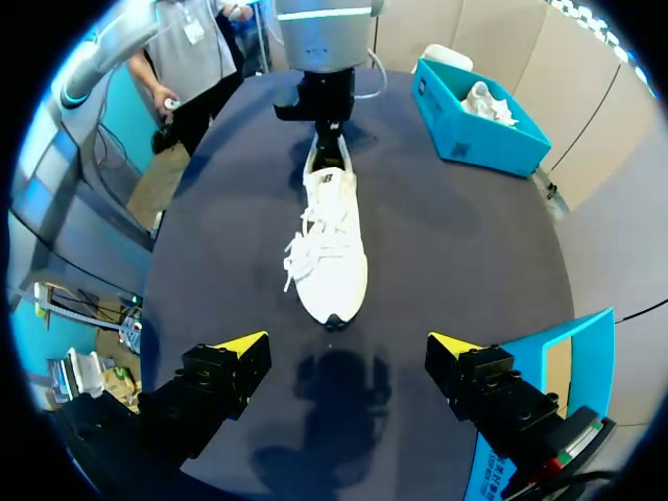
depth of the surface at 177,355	27.1 cm
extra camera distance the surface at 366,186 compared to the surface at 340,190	11.7 cm
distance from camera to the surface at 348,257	27.2 cm
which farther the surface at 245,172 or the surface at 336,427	The surface at 245,172
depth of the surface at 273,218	37.1 cm
